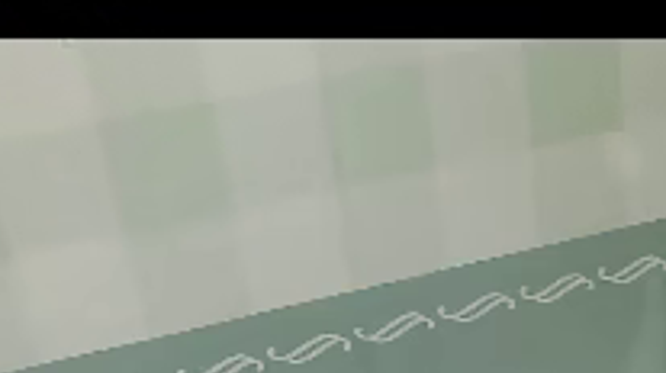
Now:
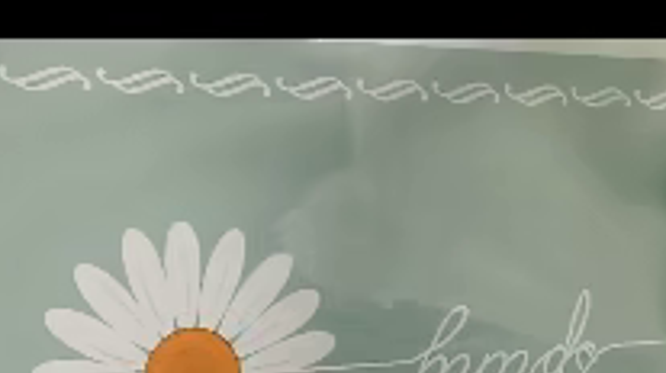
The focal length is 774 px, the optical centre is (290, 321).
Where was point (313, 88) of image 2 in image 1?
[310, 350]
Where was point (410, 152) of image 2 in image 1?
out of view
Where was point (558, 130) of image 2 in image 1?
[583, 318]
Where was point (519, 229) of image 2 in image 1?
out of view
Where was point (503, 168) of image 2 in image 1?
out of view
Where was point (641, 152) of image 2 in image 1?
out of view
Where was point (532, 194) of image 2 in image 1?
out of view
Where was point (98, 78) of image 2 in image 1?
out of view
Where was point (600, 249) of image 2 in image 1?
out of view
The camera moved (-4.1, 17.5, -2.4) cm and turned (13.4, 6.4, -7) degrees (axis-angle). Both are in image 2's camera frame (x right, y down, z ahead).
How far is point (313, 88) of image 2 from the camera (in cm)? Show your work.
In image 1: (310, 350)
Lens distortion: small
Corrected for the turn = (310, 350) rotated by (-13.4, -6.4, 7) degrees = (207, 533)
Disparity in y = 533 - 88 = 445 px
Pixels from centre = 533 - 321 = 212 px
Depth = (focal length * move down - pixels from centre * move ahead) / disparity = (774 * 17.5 - 212 * (-2.4)) / 445 = (13545 - (-508.8)) / 445 = 14053.8 / 445 = 31.6 cm
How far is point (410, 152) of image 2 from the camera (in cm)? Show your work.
In image 1: out of view, so can't triangulate
Depth by eye ≈ 32.8 cm
